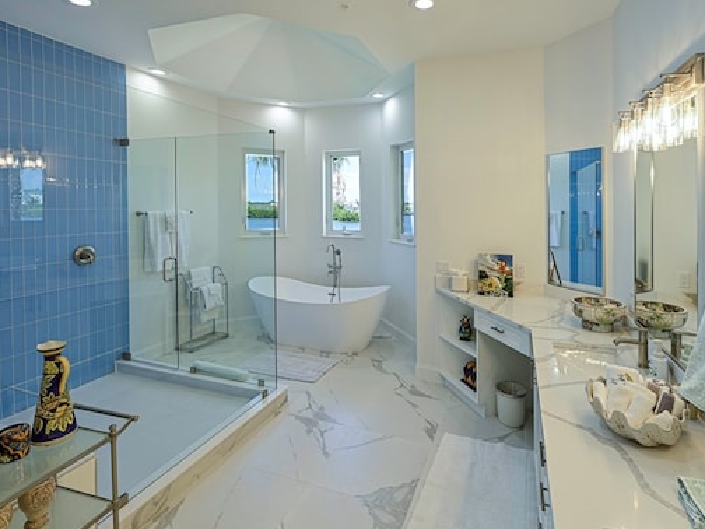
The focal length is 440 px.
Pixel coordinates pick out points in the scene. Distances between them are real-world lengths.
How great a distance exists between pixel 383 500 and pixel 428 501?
1.43 feet

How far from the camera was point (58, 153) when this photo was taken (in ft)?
10.7

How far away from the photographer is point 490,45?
3.33 m

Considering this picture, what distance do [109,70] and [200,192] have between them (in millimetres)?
1274

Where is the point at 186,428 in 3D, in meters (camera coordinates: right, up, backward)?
(-1.10, -1.09, -2.88)

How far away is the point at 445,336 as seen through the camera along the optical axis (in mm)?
3684

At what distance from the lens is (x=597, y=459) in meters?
1.18

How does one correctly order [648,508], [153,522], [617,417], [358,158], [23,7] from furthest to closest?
[358,158] → [23,7] → [153,522] → [617,417] → [648,508]

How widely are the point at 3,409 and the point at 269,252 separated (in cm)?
244

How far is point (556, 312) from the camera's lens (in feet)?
9.44

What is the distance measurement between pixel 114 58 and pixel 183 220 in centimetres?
147

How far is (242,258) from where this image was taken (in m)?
4.46

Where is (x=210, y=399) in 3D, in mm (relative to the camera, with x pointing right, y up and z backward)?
(-1089, -1030, -3338)

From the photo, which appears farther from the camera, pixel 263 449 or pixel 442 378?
pixel 442 378

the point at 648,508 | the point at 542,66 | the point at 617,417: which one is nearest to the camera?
the point at 648,508

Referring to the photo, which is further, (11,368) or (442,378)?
(442,378)

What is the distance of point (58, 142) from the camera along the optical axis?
10.7 feet

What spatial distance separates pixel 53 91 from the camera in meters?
3.21

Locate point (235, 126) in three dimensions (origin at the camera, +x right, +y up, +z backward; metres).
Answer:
(-1.26, 1.49, -4.70)

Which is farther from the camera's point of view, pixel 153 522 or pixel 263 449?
pixel 263 449

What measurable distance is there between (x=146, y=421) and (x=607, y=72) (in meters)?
3.80

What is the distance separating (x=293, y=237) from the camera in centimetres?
558

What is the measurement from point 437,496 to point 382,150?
13.0 ft
